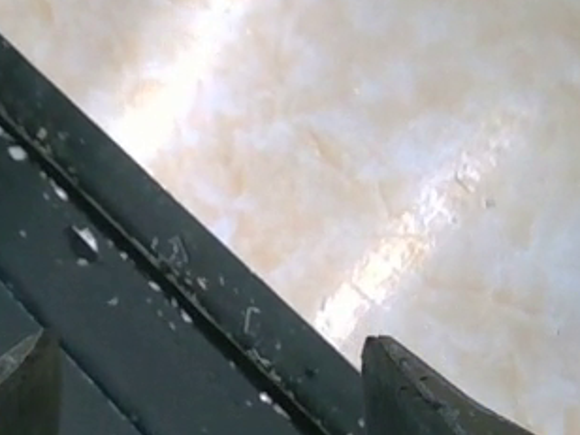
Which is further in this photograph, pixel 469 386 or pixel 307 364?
pixel 307 364

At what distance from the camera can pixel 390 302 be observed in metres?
0.362

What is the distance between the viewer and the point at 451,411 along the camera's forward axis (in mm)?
105

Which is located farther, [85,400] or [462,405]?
[85,400]

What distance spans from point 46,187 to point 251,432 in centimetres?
16.5

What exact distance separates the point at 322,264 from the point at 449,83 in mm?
96

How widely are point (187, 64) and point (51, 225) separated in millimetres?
111

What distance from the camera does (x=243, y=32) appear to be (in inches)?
15.03

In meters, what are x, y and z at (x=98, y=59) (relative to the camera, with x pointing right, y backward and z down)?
(-0.097, -0.409, -0.080)

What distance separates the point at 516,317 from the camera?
0.343 m

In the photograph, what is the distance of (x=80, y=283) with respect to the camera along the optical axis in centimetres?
41.4

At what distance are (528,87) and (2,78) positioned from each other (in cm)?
26.9

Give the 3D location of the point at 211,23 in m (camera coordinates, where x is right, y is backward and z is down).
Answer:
(-0.038, -0.387, -0.092)

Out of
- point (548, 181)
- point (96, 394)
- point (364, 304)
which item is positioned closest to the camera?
point (548, 181)

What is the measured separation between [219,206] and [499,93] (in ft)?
0.447

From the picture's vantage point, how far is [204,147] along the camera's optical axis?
1.281ft

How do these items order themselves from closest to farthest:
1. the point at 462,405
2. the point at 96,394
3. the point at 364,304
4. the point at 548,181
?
the point at 462,405 → the point at 548,181 → the point at 364,304 → the point at 96,394

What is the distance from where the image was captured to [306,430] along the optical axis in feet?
1.232

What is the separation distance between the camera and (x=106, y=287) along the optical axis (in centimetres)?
41.0

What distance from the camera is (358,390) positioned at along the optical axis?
369 mm

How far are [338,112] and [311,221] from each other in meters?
0.050

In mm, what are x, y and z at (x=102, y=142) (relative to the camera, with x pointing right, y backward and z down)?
(-96, -411, -38)

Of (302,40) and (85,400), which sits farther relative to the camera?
(85,400)
